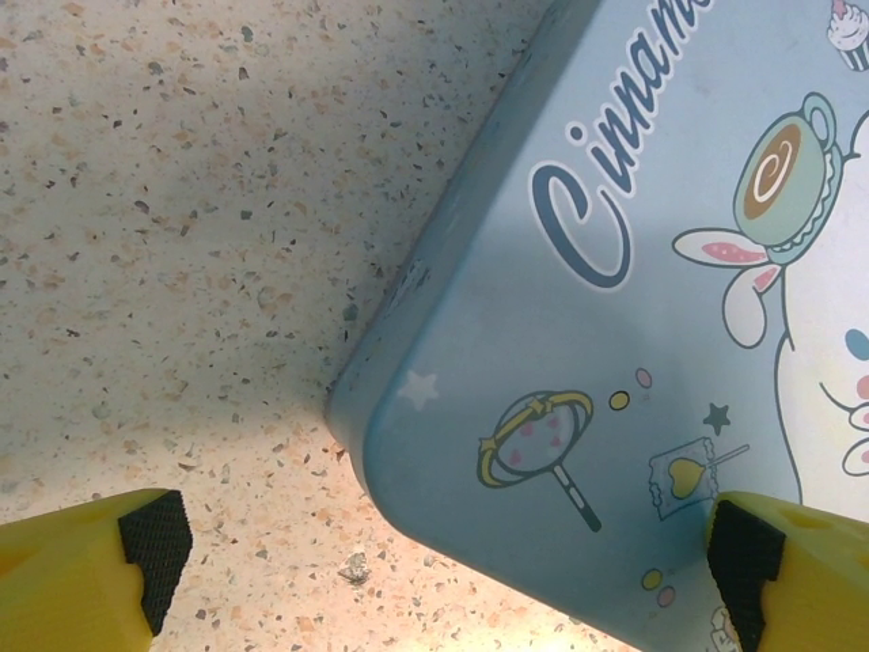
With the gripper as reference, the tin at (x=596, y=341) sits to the right.
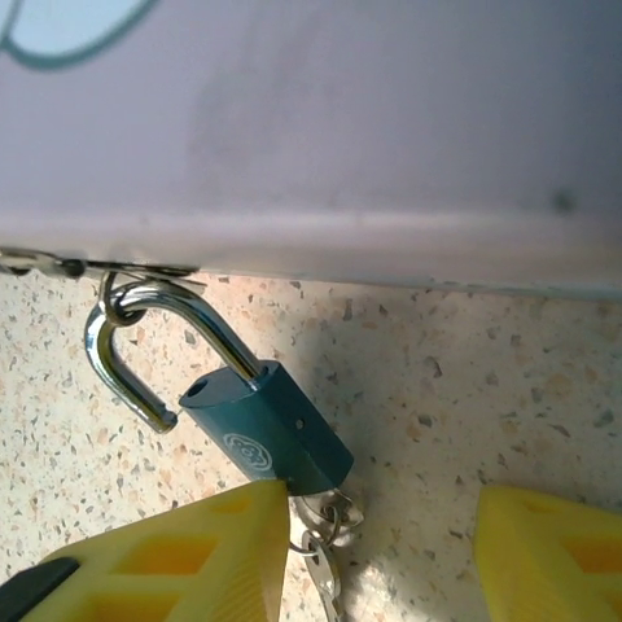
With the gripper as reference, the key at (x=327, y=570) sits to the left.
